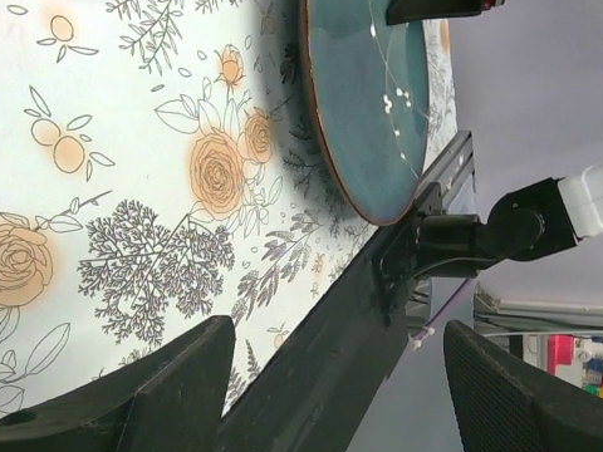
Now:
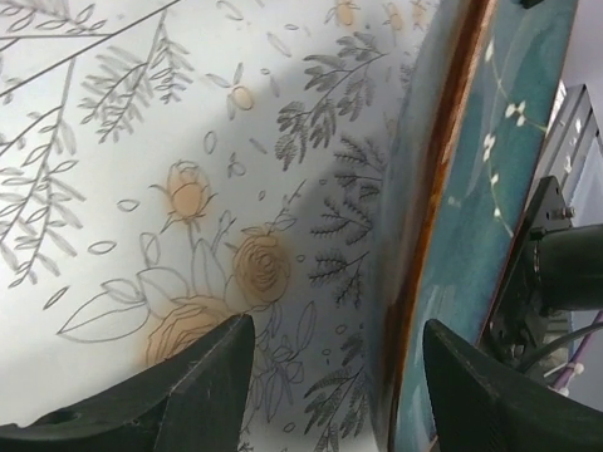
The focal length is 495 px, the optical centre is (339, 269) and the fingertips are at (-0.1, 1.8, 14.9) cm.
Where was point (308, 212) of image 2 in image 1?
[290, 118]
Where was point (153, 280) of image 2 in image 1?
[204, 109]
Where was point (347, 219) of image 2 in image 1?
[310, 135]
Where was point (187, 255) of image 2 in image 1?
[224, 104]
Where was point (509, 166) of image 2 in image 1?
[405, 131]
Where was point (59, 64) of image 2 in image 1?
out of view
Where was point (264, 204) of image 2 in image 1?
[268, 98]
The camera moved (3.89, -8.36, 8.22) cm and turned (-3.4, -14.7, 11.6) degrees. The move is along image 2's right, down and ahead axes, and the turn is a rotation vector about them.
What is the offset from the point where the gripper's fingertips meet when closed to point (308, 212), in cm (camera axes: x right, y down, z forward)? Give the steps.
Match in image 1: (290, 118)
Lens distortion: small
With the camera's turn undone = (290, 118) rotated by (3.4, 14.7, -11.6) degrees = (384, 86)
Shift in y = 86 - 212 = -126 px
Pixels from centre = 86 - 269 = -183 px
Depth = (focal length · move down - pixels from centre · move ahead) / shift = (495 · (-8.36) - (-183) · 8.22) / (-126) = (-4138.2 - (-1504.26)) / (-126) = -2633.94 / (-126) = 20.9 cm
Right of the camera = (x - centre x) · depth / focal length = (308 - 339) · 20.9 / 495 = -1.3 cm
Down from the camera = (y - centre y) · depth / focal length = (212 - 269) · 20.9 / 495 = -2.4 cm
Offset = (right, down, depth) - fingertips = (-1.3, -2.4, 20.9) - (-0.1, 1.8, 14.9) = (-1.2, -4.2, 6.0) cm
Between the fingers? no
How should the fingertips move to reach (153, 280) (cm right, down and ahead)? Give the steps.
Match in image 1: (204, 109)
Lens distortion: small
With the camera's turn undone = (204, 109) rotated by (3.4, 14.7, -11.6) degrees = (301, 101)
Shift in y = 101 - 280 = -179 px
Pixels from centre = 101 - 269 = -168 px
Depth = (focal length · move down - pixels from centre · move ahead) / shift = (495 · (-8.36) - (-168) · 8.22) / (-179) = (-4138.2 - (-1380.96)) / (-179) = -2757.24 / (-179) = 15.4 cm
Right of the camera = (x - centre x) · depth / focal length = (153 - 339) · 15.4 / 495 = -5.8 cm
Down from the camera = (y - centre y) · depth / focal length = (280 - 269) · 15.4 / 495 = 0.3 cm
Offset = (right, down, depth) - fingertips = (-5.8, 0.3, 15.4) - (-0.1, 1.8, 14.9) = (-5.7, -1.5, 0.5) cm
Between the fingers? no
